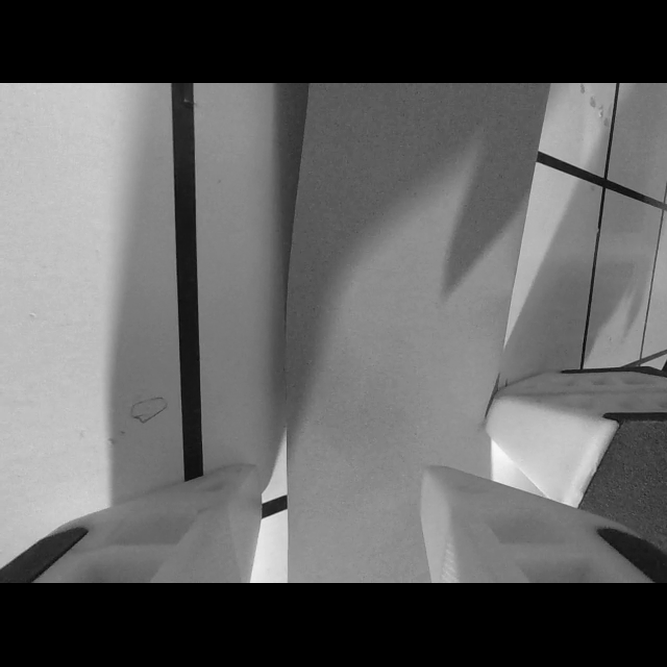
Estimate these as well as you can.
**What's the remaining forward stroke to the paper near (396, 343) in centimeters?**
3.2 cm

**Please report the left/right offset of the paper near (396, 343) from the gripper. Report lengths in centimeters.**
right 1.6 cm

